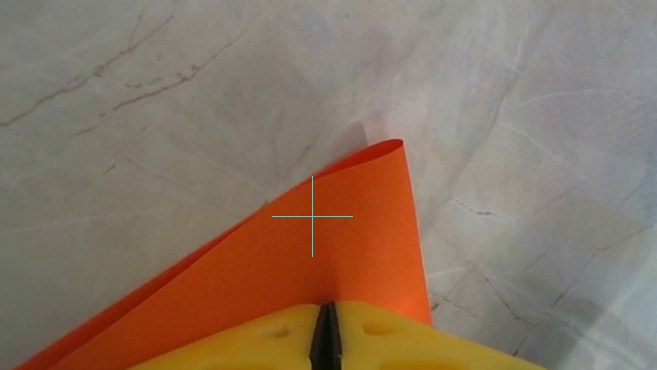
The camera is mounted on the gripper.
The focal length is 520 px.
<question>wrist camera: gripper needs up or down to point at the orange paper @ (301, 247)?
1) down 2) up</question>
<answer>2) up</answer>
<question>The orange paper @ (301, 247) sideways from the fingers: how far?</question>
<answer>Left: 4 mm.</answer>
